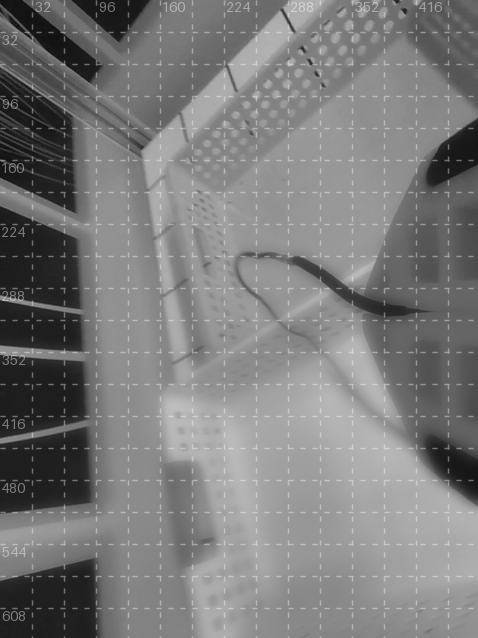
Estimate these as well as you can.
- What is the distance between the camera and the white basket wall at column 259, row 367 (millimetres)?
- approximately 358 mm
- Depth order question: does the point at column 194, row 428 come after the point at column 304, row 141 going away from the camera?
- no
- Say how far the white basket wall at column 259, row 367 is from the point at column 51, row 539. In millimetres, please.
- approximately 216 mm
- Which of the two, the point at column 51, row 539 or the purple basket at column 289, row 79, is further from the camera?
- the purple basket at column 289, row 79
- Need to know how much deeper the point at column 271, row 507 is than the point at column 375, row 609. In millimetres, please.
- approximately 85 mm
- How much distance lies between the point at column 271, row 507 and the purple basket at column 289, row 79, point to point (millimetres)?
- approximately 420 mm
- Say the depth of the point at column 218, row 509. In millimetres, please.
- approximately 341 mm
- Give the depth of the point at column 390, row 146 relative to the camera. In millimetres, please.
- approximately 367 mm
